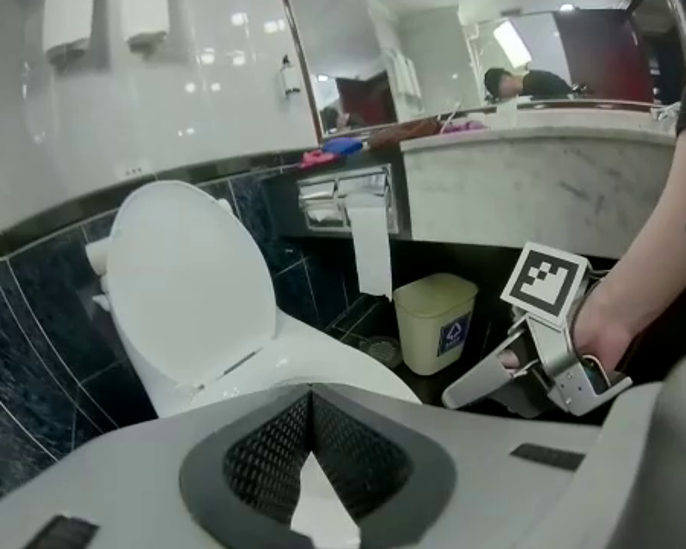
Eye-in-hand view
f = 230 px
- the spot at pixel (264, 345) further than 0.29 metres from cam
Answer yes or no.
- Yes
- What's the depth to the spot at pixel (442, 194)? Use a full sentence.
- From where the picture was taken, the spot at pixel (442, 194) is about 45.3 centimetres away.
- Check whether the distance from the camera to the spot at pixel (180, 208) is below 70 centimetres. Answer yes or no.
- Yes
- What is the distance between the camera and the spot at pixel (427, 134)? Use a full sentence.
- Seen from the camera, the spot at pixel (427, 134) lies at a depth of 43.0 centimetres.
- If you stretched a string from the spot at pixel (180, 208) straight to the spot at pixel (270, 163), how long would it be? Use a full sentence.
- The spot at pixel (180, 208) and the spot at pixel (270, 163) are 46.9 centimetres apart.
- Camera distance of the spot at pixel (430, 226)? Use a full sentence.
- The spot at pixel (430, 226) sits 50.2 centimetres from the camera.
